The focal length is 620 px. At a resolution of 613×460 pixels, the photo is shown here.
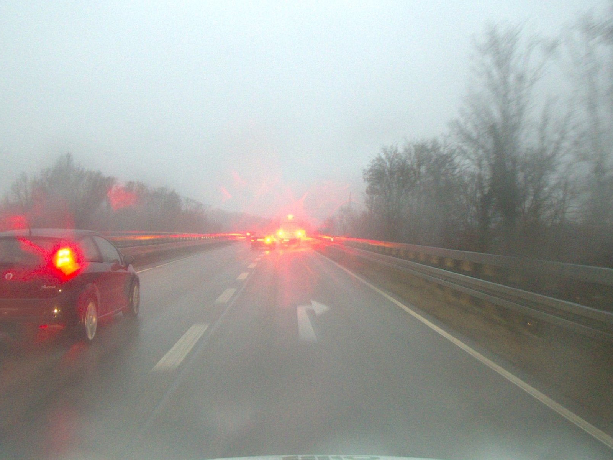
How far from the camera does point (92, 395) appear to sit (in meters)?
5.76

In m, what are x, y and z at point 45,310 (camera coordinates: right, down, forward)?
(-2.76, 0.81, 6.51)

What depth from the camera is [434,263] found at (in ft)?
49.1

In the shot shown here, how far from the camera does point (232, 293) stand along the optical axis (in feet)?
48.1

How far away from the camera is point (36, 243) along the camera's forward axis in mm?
6636

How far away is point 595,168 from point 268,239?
111 ft

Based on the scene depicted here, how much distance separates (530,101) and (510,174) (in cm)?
233

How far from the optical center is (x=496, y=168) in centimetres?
2104

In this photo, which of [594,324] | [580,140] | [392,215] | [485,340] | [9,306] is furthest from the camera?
[392,215]

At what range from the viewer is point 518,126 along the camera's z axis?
20.4m

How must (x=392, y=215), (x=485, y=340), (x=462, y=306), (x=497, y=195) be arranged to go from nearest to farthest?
(x=485, y=340) → (x=462, y=306) → (x=497, y=195) → (x=392, y=215)

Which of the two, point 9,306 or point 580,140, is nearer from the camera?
point 9,306

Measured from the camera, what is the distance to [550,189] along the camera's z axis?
22.0 m

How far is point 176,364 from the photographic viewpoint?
271 inches

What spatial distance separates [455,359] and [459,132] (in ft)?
53.7

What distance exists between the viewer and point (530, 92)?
20.2 m

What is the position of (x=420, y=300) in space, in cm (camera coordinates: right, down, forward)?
(243, 143, 1324)

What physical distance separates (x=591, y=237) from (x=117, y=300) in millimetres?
12557

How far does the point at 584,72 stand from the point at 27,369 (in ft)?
52.8

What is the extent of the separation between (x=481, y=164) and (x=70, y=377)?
696 inches

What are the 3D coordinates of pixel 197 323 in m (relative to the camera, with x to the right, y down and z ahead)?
(-1.65, 1.35, 9.37)

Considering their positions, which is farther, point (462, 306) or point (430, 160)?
point (430, 160)

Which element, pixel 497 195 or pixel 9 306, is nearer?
pixel 9 306
